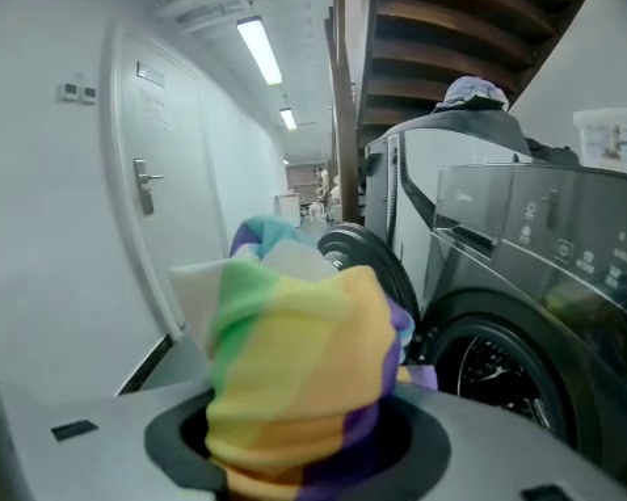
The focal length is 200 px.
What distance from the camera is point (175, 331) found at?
1.058 m

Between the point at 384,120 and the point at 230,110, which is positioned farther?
the point at 230,110

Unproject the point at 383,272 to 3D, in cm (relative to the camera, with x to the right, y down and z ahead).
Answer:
(16.7, 4.9, 45.4)

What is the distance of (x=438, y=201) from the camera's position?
378 mm

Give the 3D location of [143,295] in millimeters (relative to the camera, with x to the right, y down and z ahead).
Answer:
(-959, 234, 865)

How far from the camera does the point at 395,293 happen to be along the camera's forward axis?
1.411 ft

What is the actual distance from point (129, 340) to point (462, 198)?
1.378 metres

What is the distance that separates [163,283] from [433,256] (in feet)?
4.568

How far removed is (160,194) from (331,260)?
4.054 feet

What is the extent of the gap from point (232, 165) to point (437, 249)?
2.519m

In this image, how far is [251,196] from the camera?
2.918 meters

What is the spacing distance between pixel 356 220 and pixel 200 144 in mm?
1591

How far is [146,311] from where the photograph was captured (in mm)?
864

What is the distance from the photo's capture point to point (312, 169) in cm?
432.4

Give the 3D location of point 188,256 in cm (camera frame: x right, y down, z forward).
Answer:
(-96.0, 2.8, 134.2)

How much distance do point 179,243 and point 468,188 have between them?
1.562 m

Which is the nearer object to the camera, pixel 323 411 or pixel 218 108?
pixel 323 411

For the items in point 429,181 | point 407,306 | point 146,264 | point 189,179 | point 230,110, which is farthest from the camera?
point 230,110

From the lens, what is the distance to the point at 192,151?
1438 mm

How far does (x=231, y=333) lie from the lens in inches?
2.52

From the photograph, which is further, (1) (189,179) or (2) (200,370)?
(1) (189,179)

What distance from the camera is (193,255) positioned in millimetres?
1414

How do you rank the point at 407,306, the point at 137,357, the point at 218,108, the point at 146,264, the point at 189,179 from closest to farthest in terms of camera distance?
the point at 407,306
the point at 137,357
the point at 146,264
the point at 189,179
the point at 218,108
